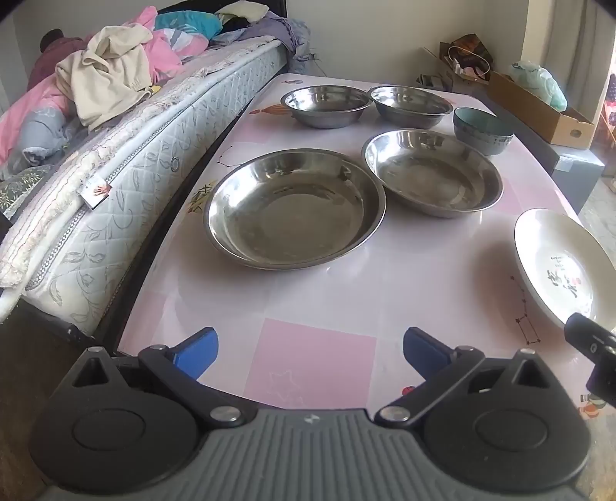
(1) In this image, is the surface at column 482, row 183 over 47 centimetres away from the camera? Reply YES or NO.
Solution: NO
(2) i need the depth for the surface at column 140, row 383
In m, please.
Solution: approximately 0.078 metres
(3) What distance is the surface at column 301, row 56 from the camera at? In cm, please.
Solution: approximately 139.5 centimetres
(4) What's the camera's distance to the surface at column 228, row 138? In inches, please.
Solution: approximately 19.2 inches
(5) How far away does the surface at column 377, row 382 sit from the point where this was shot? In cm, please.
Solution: approximately 21.4 centimetres
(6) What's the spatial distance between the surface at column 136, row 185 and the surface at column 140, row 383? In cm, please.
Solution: approximately 64.0 centimetres
